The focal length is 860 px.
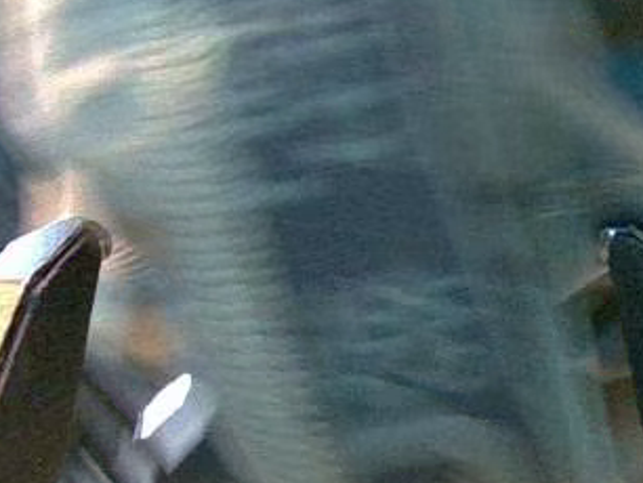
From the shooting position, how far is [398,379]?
4.48 inches

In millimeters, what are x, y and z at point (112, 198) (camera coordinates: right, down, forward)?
(-26, -6, 106)

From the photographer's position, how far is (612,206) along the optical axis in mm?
107

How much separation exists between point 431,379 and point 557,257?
0.02m

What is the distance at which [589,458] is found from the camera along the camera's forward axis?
111 millimetres

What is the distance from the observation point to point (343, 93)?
3.85 inches

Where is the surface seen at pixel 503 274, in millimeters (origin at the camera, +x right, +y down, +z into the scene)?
(22, 4, 106)

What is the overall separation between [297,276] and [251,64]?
1.05 inches

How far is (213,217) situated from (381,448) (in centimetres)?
4.2

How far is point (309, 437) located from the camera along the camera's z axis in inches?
4.82

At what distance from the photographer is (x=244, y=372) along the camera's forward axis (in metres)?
0.11

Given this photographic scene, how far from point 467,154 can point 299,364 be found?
0.04m

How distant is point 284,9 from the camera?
3.83 inches

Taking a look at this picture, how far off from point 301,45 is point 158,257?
1.31 inches

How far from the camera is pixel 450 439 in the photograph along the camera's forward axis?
11.7 centimetres

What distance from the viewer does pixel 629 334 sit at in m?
0.10

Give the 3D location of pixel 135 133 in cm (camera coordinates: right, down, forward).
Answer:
(-2.3, -1.3, 10.3)
